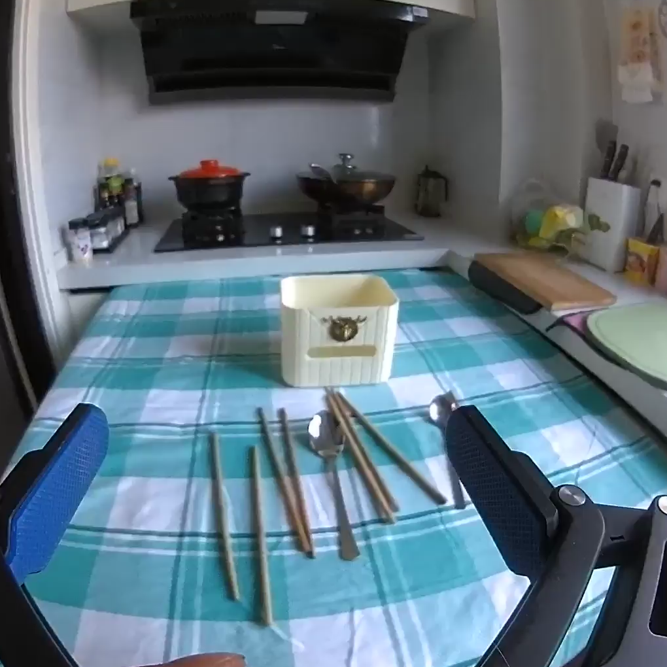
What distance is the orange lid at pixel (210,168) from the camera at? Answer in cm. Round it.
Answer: About 117 cm.
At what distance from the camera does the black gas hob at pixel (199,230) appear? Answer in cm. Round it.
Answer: About 118 cm.
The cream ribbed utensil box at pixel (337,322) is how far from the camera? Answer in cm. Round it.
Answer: About 53 cm.
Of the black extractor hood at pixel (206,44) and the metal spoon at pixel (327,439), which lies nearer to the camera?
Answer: The metal spoon.
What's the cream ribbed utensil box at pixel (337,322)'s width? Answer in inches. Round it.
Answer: About 6 in.
